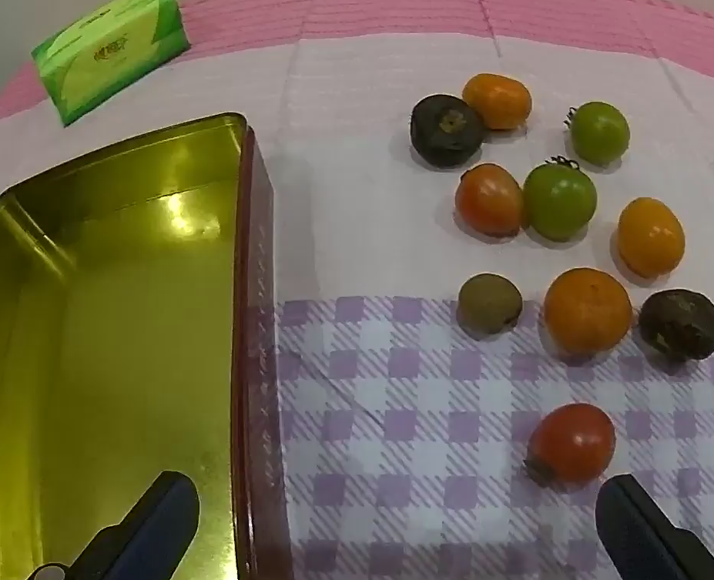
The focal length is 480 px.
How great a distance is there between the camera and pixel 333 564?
0.506 feet

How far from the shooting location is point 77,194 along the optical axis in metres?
0.25

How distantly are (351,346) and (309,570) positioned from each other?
9.4 cm

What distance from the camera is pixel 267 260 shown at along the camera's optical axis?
0.22 metres

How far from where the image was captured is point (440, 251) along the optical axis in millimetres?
222

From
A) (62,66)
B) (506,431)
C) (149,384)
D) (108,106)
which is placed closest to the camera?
(506,431)

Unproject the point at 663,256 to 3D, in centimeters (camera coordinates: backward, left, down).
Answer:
(-18.5, -14.0, -1.9)

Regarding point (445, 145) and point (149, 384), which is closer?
point (149, 384)

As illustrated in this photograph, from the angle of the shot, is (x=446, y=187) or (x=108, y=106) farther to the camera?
(x=108, y=106)

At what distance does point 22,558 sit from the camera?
16.0 centimetres

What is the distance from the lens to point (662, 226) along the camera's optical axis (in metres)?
0.18

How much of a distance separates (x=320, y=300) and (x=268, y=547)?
0.11 meters

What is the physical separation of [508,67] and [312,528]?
313mm

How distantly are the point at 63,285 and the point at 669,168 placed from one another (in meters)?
0.37

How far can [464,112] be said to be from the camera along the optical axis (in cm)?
23.9

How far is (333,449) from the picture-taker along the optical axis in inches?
7.04

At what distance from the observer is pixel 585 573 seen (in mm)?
139

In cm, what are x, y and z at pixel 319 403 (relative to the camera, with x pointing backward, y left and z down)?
(-19.0, 1.6, 4.6)

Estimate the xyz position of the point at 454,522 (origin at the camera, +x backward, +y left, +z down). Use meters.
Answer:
(-0.158, -0.035, 0.086)

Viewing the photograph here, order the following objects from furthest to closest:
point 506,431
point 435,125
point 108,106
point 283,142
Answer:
point 108,106 > point 283,142 > point 435,125 > point 506,431

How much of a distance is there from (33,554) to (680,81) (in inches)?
20.69

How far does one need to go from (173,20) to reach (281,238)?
266mm

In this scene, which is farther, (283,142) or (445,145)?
(283,142)
